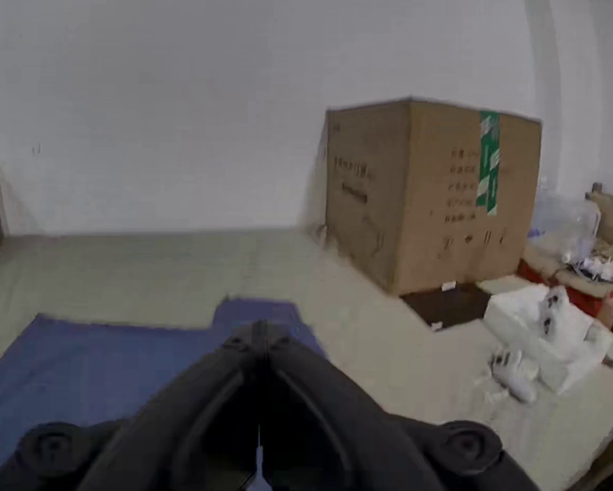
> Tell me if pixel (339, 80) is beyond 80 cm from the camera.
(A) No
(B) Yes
B
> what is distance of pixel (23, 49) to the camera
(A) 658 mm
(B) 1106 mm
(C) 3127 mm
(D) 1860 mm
A
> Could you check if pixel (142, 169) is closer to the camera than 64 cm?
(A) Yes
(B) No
B
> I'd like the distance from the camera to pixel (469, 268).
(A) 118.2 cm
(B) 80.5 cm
B
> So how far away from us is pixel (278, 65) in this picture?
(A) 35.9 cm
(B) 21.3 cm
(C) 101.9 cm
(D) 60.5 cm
C
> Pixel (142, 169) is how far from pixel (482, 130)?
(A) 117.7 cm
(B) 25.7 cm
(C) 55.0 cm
A
